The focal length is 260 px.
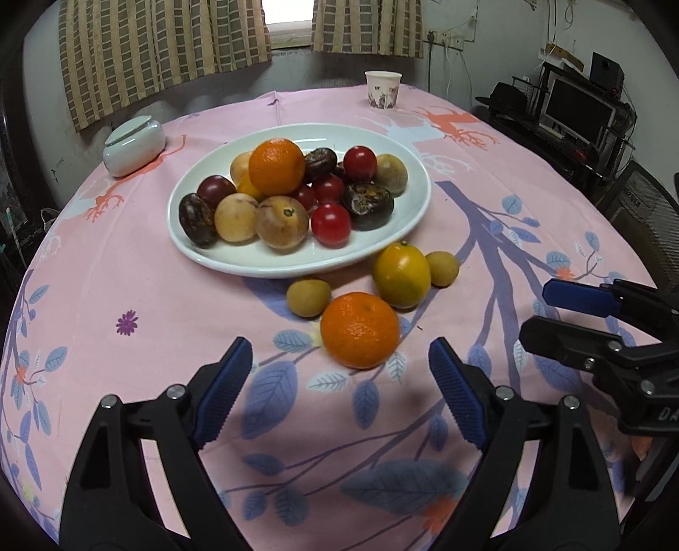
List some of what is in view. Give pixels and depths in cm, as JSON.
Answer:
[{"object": "white plate", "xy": [416, 211], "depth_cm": 19.8}, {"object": "orange mandarin", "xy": [360, 329], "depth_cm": 13.1}, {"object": "counter", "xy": [127, 276], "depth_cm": 19.1}, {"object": "small tan fruit", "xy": [308, 296], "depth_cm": 15.8}, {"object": "pale lidded jar", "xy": [133, 146], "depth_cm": 31.3}, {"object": "yellow citrus", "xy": [401, 276], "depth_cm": 15.2}]

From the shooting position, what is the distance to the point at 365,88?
56.8 cm

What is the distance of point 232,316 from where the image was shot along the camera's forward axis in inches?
6.74

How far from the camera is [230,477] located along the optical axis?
0.100 metres

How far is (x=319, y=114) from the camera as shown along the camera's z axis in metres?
0.427

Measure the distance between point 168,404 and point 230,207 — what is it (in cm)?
15.9

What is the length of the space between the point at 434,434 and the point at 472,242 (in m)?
0.166

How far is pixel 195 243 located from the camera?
18.6 cm

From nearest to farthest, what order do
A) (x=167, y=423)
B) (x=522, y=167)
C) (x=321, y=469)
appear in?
1. (x=167, y=423)
2. (x=321, y=469)
3. (x=522, y=167)

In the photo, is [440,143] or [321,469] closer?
[321,469]

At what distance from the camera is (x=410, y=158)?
0.254 m

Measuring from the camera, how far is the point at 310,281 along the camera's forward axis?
0.162m

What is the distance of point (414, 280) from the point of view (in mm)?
152

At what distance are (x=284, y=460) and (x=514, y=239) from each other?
268mm

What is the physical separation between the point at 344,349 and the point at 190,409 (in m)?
0.082

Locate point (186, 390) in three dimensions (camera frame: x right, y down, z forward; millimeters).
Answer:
(-51, 41, 70)

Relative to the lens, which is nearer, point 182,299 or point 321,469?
point 321,469

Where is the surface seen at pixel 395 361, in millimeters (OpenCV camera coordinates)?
(35, 57, 151)
